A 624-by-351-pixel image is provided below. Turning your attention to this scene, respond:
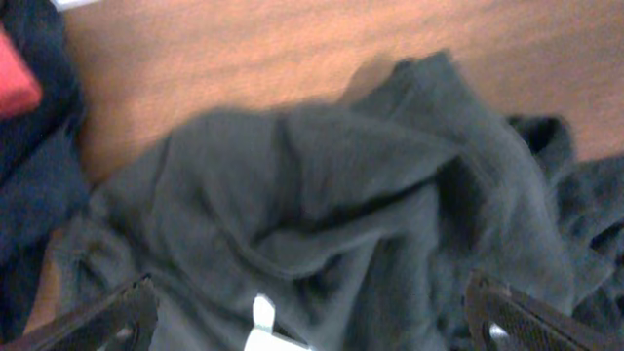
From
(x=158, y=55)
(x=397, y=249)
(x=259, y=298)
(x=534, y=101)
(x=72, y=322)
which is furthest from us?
(x=158, y=55)

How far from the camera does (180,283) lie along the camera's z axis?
188 millimetres

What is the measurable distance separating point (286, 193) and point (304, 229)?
0.084ft

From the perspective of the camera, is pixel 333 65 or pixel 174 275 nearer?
pixel 174 275

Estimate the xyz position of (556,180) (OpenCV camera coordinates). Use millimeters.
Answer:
(150, 3, 194)

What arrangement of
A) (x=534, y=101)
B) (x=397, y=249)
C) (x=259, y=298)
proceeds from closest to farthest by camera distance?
(x=397, y=249) < (x=259, y=298) < (x=534, y=101)

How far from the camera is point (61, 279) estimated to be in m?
0.20

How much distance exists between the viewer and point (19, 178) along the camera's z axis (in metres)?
0.20

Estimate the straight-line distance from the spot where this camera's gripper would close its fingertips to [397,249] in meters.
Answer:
0.07

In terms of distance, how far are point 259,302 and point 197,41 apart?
20.6 centimetres

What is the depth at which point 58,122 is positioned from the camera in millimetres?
219

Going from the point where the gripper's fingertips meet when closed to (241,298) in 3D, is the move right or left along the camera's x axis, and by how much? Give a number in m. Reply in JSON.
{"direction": "left", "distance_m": 0.041}

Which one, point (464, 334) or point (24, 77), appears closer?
point (464, 334)

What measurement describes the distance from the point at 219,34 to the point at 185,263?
0.588 ft

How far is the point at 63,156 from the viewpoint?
0.21m

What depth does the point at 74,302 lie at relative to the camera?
19.1 cm

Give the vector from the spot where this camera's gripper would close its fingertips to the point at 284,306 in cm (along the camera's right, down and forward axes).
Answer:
(-1.4, 3.5, 7.2)

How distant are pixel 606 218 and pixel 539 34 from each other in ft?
0.44

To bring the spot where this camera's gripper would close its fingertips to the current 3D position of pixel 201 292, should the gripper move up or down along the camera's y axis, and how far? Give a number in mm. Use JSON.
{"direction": "down", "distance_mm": 35}

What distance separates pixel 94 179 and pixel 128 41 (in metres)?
0.12

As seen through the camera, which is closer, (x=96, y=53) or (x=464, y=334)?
(x=464, y=334)

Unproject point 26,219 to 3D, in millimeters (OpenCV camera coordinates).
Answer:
(-177, 27, 194)

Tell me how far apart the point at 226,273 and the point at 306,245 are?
0.192ft

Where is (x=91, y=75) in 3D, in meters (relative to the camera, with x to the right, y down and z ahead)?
(-0.183, -0.083, 0.258)

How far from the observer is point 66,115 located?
0.735ft

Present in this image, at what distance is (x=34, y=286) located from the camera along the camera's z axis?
0.20m

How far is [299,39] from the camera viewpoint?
24.6 cm
